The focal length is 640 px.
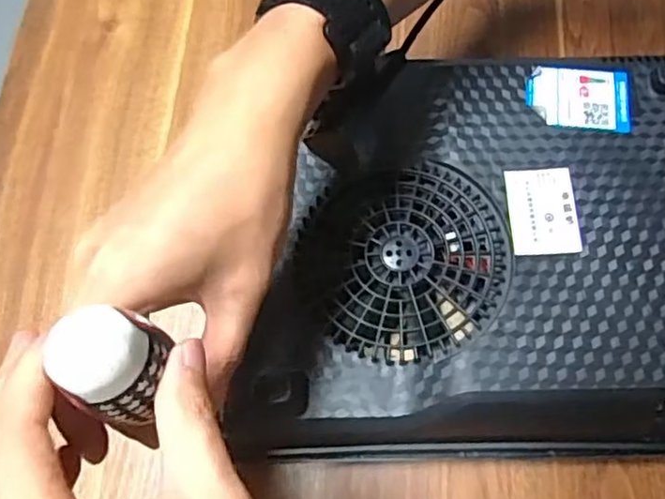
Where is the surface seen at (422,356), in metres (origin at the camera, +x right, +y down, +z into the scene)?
(0.051, 0.060, 0.362)

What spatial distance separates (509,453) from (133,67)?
1.269ft

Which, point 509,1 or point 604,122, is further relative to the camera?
point 509,1

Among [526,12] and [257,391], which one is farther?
[526,12]

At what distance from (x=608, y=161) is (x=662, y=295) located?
0.09m

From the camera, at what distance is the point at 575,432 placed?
1.197 feet

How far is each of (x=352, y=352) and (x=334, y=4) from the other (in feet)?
0.63

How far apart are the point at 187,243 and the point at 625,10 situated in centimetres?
41.7

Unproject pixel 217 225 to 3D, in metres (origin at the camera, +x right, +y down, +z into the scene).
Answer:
(-0.044, -0.009, 0.255)

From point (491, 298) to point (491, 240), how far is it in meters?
0.04

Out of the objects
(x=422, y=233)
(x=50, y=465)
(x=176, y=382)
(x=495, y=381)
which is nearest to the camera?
(x=50, y=465)

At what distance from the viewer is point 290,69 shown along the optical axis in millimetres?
271

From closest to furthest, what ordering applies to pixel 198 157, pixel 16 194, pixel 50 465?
pixel 50 465 < pixel 198 157 < pixel 16 194

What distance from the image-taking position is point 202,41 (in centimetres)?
50.7

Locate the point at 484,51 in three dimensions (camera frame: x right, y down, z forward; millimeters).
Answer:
(120, -156, 492)

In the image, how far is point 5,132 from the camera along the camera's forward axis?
0.49 m

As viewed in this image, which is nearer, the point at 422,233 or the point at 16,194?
the point at 422,233

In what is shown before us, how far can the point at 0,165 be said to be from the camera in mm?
481

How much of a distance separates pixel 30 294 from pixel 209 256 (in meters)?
0.24

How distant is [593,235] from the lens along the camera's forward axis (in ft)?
1.22

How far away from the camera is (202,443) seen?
214mm

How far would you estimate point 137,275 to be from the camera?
0.24 metres

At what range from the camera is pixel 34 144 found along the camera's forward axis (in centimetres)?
48.4
